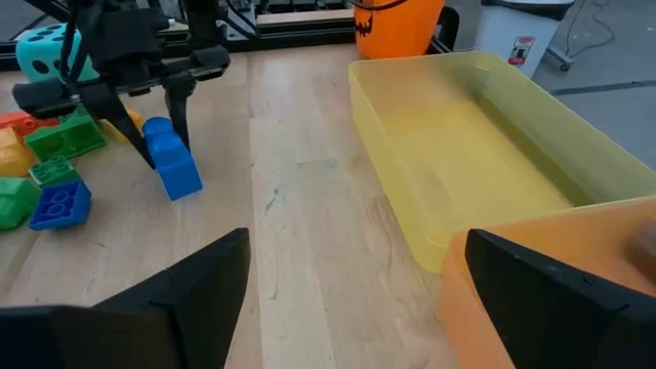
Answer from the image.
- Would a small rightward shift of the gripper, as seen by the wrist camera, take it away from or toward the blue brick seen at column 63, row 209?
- Away from
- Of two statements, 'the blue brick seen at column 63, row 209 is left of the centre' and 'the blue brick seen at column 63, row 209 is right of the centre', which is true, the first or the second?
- The first
